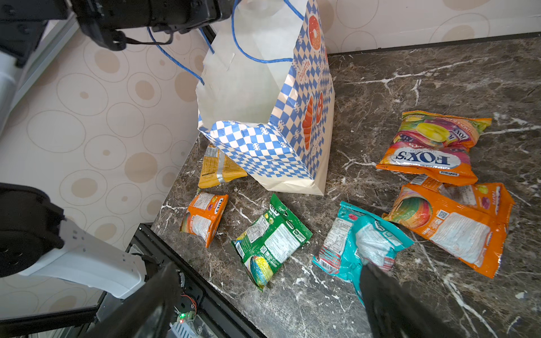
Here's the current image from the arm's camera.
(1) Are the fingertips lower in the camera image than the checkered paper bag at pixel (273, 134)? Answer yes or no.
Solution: Yes
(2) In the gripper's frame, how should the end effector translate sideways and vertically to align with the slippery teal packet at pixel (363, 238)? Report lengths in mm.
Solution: right 166 and down 169
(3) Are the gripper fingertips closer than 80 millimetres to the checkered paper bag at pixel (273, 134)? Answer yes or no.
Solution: No
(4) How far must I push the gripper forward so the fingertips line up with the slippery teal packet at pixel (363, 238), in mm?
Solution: 189
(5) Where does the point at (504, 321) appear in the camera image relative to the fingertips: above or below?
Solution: Below
